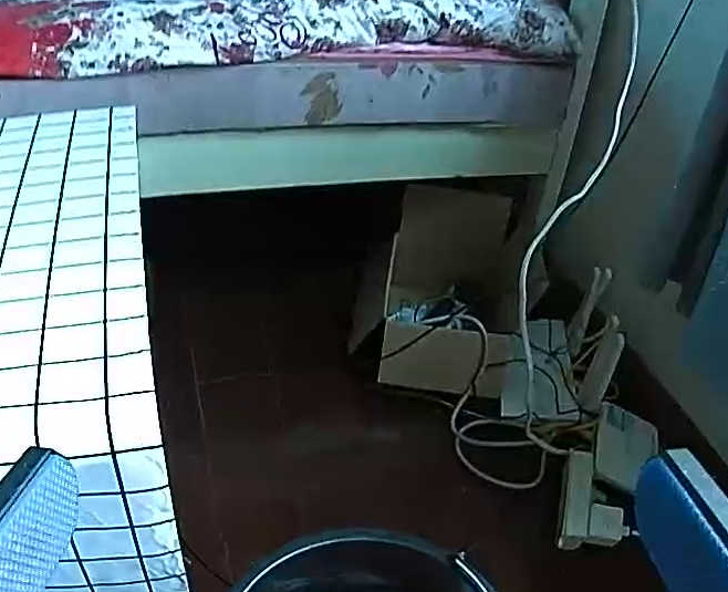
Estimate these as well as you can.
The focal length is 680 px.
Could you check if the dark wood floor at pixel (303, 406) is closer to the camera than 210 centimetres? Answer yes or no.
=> yes
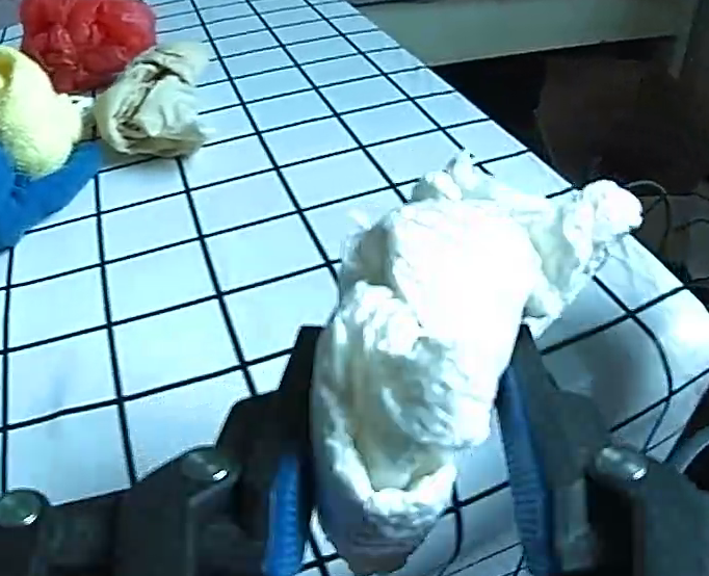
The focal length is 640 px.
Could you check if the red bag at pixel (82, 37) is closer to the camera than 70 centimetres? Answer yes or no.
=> yes
